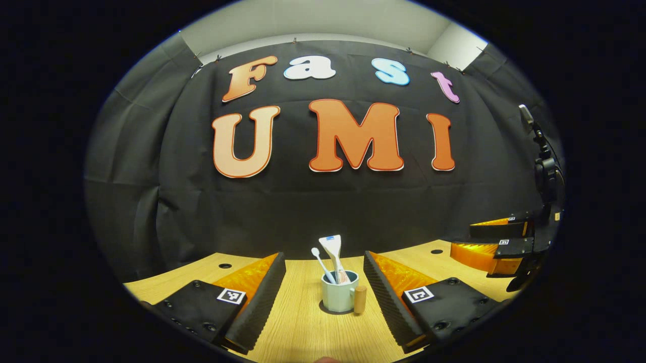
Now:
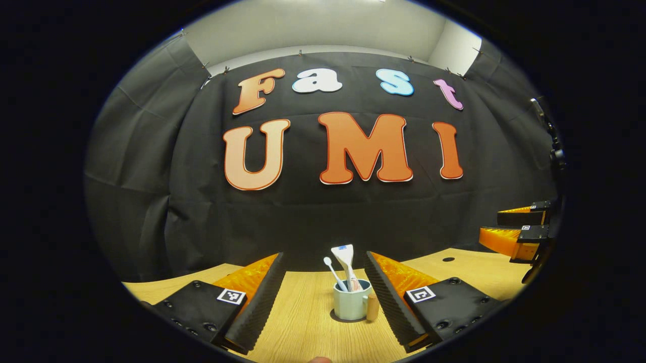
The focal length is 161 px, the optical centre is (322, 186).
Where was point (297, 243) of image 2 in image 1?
[286, 231]
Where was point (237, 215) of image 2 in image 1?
[227, 203]
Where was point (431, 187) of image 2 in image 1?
[422, 178]
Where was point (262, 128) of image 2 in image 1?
[251, 115]
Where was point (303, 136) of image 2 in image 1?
[292, 123]
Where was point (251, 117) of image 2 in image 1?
[240, 104]
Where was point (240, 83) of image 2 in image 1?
[231, 71]
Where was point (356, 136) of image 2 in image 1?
[347, 123]
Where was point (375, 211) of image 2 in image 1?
[364, 200]
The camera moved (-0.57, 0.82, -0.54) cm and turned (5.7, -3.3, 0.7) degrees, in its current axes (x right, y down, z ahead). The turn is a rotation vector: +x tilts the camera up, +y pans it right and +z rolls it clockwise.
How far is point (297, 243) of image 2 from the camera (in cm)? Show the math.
In image 1: (286, 231)
Lens distortion: too large to triangulate
Depth ≈ 56.2 cm
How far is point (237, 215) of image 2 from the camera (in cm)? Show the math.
In image 1: (227, 203)
Lens distortion: too large to triangulate
Depth ≈ 56.5 cm
